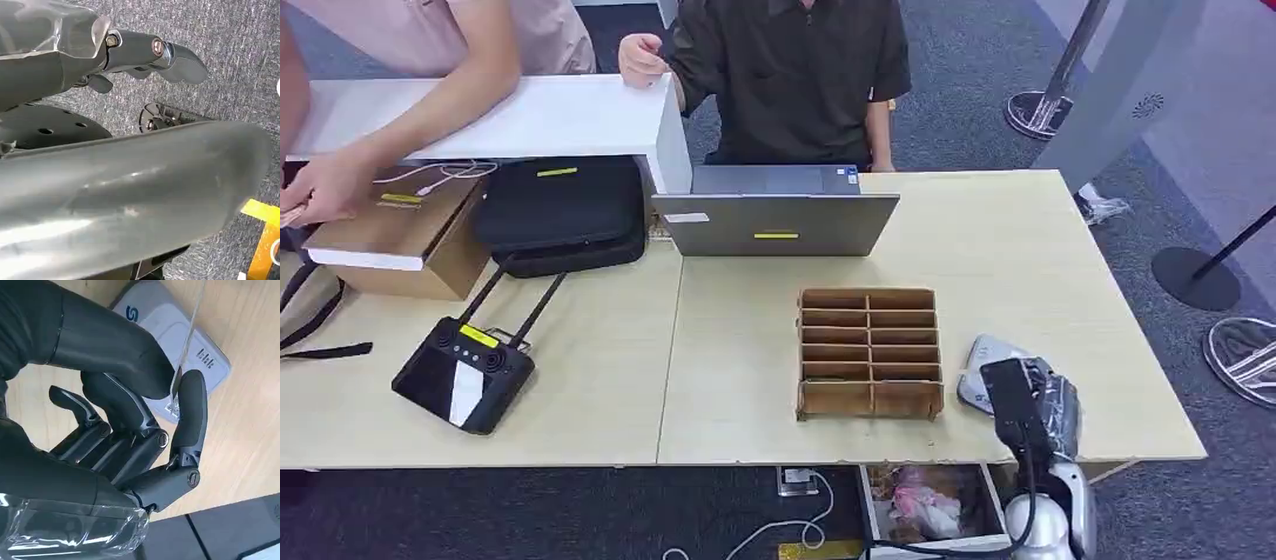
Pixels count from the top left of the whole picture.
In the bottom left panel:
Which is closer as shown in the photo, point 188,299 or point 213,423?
point 188,299

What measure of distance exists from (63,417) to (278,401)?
278 mm

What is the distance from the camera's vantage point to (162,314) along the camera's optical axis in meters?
0.191

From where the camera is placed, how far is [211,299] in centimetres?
21.9

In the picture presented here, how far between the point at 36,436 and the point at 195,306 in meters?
0.190

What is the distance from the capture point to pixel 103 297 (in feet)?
0.652

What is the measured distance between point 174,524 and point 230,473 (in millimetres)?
1680

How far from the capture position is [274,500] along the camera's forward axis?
132.2cm

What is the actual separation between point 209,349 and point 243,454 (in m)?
0.223

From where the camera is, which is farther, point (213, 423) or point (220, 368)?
point (213, 423)

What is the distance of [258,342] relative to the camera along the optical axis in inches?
10.28

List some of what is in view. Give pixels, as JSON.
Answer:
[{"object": "sensor", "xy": [179, 341]}]

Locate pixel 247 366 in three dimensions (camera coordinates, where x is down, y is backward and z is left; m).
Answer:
(-0.062, -0.276, -0.124)

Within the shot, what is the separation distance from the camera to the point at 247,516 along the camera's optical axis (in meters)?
2.370

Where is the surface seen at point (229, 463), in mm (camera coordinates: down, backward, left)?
(68, -380, -141)

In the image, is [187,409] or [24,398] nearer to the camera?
[187,409]

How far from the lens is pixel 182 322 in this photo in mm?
198

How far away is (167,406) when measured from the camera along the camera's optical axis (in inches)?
9.42
